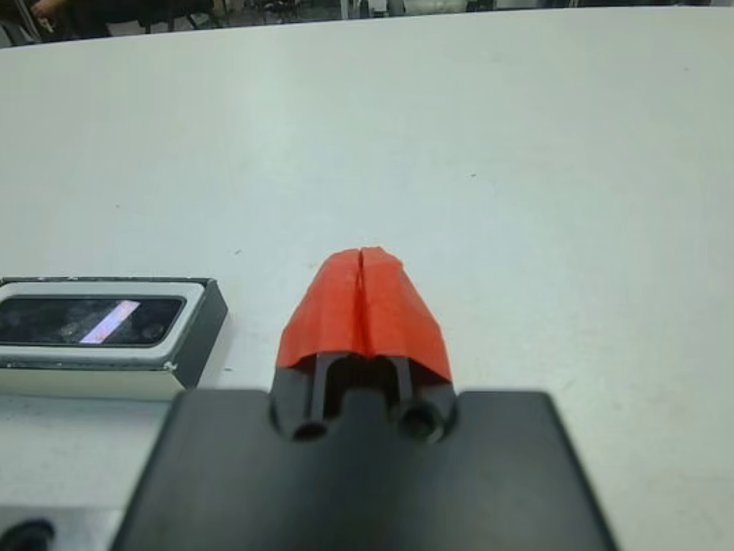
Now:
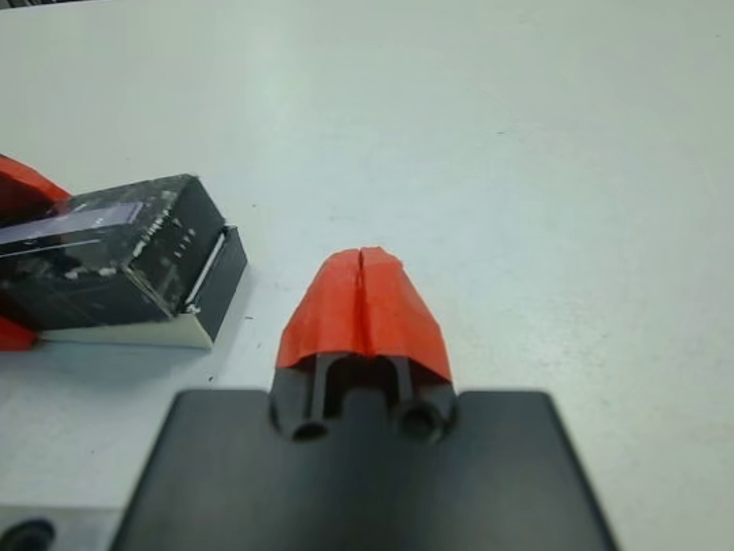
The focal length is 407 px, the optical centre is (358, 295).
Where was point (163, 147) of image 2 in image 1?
[150, 193]
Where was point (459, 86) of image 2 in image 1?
[437, 127]
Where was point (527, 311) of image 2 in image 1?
[497, 360]
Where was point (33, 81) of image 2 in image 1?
[26, 124]
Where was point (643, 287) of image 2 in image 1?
[609, 332]
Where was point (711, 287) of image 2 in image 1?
[676, 331]
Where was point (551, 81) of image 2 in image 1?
[526, 120]
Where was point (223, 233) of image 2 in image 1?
[202, 286]
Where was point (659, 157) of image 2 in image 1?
[628, 197]
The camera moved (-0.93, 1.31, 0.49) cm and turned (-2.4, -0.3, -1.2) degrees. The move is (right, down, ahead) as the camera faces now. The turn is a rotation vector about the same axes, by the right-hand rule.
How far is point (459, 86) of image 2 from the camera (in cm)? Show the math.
Match in image 1: (437, 127)
Lens distortion: small
With the camera's turn undone = (437, 127) rotated by (2.4, 0.3, 1.2) degrees = (444, 108)
Shift in y = 108 − 86 = 22 px
Pixels from centre = 108 − 295 = -187 px
Depth = (focal length × move down − pixels from centre × move ahead) / shift = (407 × 1.31 − (-187) × 0.49) / 22 = (533.17 − (-91.63)) / 22 = 624.8 / 22 = 28.4 cm
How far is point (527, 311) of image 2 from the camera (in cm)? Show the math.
Match in image 1: (497, 360)
Lens distortion: small
With the camera's turn undone = (497, 360) rotated by (2.4, 0.3, 1.2) degrees = (497, 346)
Shift in y = 346 − 311 = 35 px
Pixels from centre = 346 − 295 = 51 px
Depth = (focal length × move down − pixels from centre × move ahead) / shift = (407 × 1.31 − 51 × 0.49) / 35 = (533.17 − 24.99) / 35 = 508.18 / 35 = 14.5 cm
